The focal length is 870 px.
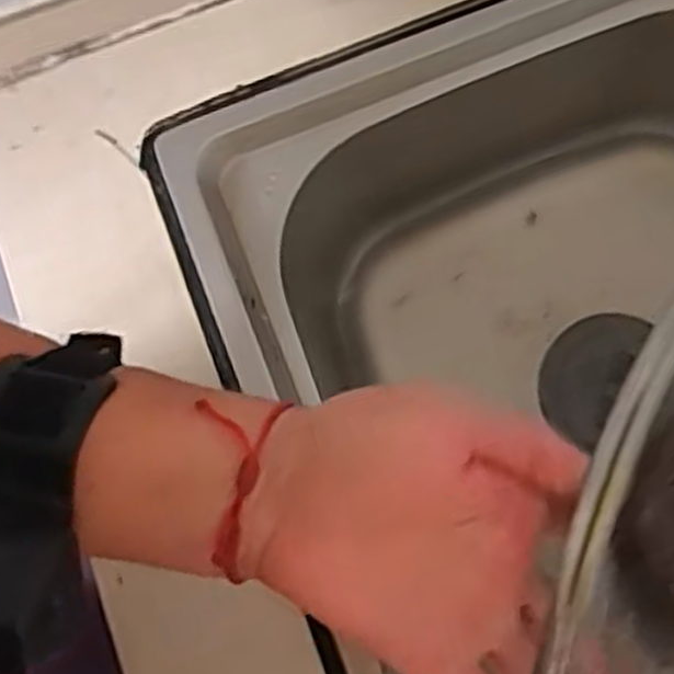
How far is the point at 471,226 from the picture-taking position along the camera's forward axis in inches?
24.92

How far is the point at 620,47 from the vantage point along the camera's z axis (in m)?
0.568

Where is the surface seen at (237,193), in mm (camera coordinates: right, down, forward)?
(-54, -82, 497)

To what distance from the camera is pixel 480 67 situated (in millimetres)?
495

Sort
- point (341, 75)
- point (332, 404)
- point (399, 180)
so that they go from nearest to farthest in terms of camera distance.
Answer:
1. point (332, 404)
2. point (341, 75)
3. point (399, 180)

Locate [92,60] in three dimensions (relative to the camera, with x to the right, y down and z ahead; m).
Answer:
(-0.139, -0.161, 0.512)

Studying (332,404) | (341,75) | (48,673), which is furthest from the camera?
(341,75)

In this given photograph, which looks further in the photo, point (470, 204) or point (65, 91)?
point (470, 204)

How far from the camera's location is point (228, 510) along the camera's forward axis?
0.281 meters

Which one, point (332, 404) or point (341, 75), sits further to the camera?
point (341, 75)

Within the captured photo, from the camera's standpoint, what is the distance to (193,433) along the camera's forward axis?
0.938ft

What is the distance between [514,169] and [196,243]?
26.2 centimetres

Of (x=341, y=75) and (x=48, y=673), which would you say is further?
(x=341, y=75)

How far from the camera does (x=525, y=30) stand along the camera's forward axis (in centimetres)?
48.6

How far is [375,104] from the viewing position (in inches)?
19.54

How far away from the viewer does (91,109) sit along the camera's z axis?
50.0cm

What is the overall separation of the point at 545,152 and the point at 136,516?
0.441 m

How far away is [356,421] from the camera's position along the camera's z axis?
0.280 metres

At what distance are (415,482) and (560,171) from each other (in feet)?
1.359

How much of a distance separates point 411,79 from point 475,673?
0.325 meters

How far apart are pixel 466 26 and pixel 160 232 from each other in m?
0.208

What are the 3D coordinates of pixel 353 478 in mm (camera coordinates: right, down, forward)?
(6, 42, 278)
